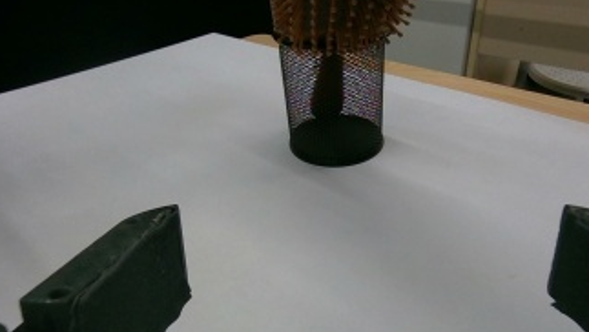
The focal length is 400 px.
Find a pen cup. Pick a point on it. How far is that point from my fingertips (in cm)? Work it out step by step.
Where the fingertips would meet: pixel (362, 218), depth ≈ 11.2 cm
Pen cup: pixel (332, 81), depth ≈ 28.4 cm
Forward = object depth - fingertip depth = 28.4 - 11.2 = 17.2 cm
Right of the fingertips ≈ -0.8 cm
Down from the fingertips ≈ -8.8 cm
Distance = √(forward² + right² + down²) = √(17.2² + (-0.8)² + (-8.8)²) = 19.3 cm
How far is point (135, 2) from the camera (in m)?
1.011
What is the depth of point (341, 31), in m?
0.226
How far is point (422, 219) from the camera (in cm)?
26.6
